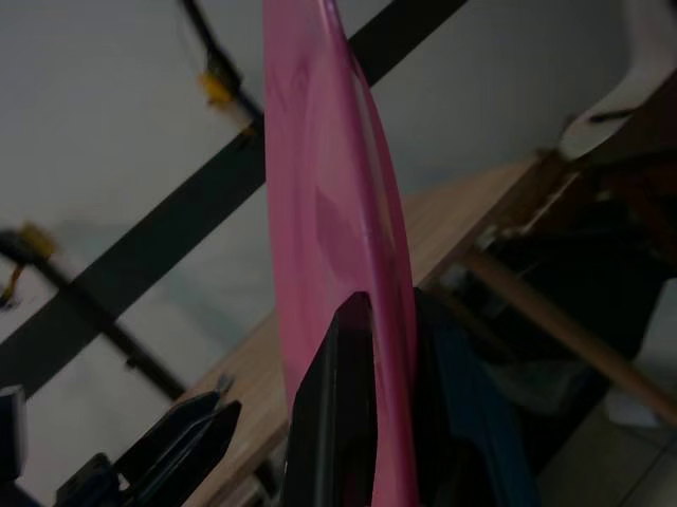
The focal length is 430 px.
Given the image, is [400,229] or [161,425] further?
[161,425]

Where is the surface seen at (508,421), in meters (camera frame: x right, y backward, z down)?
(0.027, -0.067, 0.028)

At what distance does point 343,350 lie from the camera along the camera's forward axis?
2.89 inches

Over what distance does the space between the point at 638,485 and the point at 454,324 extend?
1023mm

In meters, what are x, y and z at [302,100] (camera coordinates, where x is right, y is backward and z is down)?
(-0.013, -0.157, -0.053)

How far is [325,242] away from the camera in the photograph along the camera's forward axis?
0.484 feet

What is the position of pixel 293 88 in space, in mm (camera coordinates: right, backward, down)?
(-17, -164, -60)

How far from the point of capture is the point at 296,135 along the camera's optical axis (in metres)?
0.171

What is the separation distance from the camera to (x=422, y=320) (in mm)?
81

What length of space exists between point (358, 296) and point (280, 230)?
139mm

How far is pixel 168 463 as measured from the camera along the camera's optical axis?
0.212m

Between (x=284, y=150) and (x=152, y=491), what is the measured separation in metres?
0.172

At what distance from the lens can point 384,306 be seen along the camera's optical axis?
7.5cm

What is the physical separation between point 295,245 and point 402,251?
0.114 meters

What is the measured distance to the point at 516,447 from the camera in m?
0.065

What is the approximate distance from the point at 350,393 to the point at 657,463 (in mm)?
1046

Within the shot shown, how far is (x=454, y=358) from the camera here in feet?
0.242

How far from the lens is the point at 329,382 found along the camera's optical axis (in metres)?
0.070

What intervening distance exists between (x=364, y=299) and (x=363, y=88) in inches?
1.72
